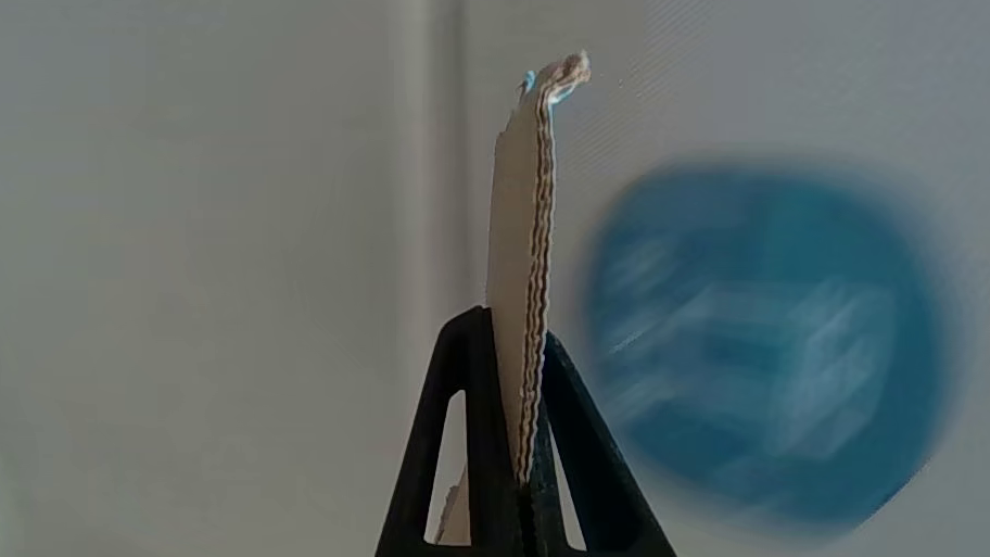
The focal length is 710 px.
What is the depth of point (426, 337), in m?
0.253
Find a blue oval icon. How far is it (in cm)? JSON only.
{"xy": [765, 346], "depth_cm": 17.8}
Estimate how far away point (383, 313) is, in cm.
25.6
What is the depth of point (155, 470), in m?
0.431
